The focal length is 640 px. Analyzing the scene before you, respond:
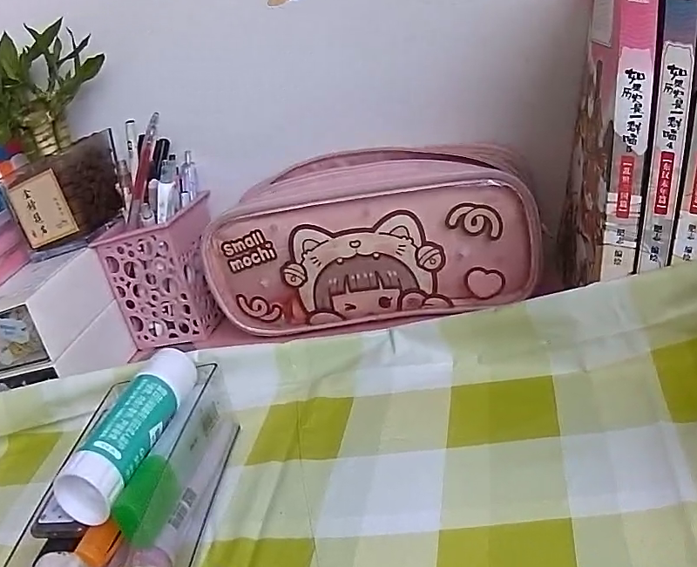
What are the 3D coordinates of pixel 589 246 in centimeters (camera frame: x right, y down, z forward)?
(13.2, -2.4, 34.5)

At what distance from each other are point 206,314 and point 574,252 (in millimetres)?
283

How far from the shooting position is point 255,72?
0.485 m

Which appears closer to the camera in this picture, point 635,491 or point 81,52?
point 635,491

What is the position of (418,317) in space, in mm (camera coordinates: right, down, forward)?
(47, 23, 438)

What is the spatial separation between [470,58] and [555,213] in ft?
0.444

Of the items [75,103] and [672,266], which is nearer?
[672,266]

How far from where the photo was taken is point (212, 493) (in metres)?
0.324

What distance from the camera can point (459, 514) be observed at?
26.7cm

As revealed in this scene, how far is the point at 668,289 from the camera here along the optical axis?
0.300 meters

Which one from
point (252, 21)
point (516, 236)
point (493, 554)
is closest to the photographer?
point (493, 554)

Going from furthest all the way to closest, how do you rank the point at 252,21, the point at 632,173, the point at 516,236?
the point at 252,21 > the point at 516,236 > the point at 632,173

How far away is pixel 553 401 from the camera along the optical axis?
32.4cm

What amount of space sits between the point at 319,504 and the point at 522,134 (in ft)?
1.009

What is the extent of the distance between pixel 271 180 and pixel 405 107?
112 mm

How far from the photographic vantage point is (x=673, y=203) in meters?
0.290

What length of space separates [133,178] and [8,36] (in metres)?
0.194

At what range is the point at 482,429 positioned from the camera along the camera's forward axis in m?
0.319

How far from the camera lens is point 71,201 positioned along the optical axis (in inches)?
18.76

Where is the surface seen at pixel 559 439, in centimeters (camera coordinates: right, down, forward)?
(10.1, 7.4, 29.4)

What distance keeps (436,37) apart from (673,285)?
0.254 m

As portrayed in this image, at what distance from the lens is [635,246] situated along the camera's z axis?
0.306m

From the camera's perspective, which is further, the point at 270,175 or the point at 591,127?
the point at 270,175
